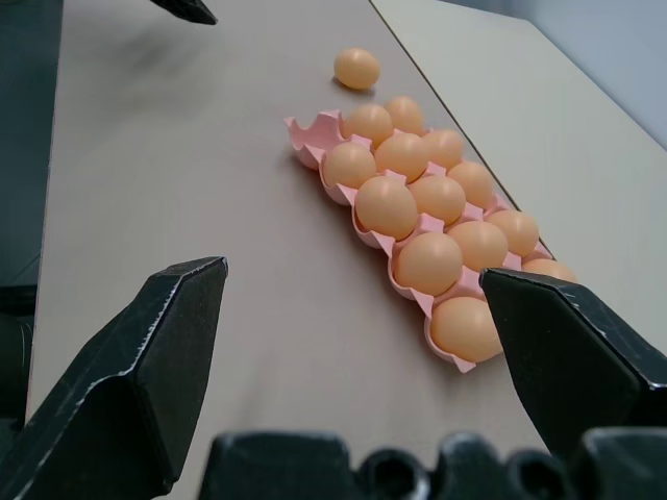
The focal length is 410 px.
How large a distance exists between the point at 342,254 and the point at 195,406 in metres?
0.219

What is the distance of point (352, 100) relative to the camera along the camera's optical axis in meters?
0.427

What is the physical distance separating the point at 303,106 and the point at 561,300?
35.9 cm

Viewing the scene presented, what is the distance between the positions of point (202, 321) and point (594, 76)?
797 mm

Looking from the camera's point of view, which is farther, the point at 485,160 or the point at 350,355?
the point at 485,160

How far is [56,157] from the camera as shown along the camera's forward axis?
0.271 m

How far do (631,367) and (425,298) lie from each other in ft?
0.636

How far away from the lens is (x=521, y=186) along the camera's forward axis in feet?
1.350

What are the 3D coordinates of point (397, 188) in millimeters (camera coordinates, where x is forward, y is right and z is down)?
(273, 45, -40)

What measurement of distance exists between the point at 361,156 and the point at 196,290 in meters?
0.231

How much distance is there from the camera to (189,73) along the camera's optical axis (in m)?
0.363

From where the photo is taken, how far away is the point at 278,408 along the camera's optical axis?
0.211m

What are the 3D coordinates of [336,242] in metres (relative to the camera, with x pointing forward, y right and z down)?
(0.299, 0.005, -0.005)

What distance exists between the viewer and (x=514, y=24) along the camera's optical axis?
30.17 inches

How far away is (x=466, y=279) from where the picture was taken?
26.6 cm

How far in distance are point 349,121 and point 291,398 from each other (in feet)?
0.740

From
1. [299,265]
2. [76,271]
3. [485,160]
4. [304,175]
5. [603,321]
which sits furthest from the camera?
[485,160]

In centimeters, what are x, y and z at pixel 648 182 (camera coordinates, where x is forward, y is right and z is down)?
(50.6, 39.8, -8.2)

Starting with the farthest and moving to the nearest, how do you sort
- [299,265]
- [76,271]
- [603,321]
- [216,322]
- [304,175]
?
[304,175] → [299,265] → [76,271] → [216,322] → [603,321]

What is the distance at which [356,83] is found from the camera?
0.423 m

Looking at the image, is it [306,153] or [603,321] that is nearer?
[603,321]

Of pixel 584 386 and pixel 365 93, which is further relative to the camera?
pixel 365 93

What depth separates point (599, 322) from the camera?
2.58 inches
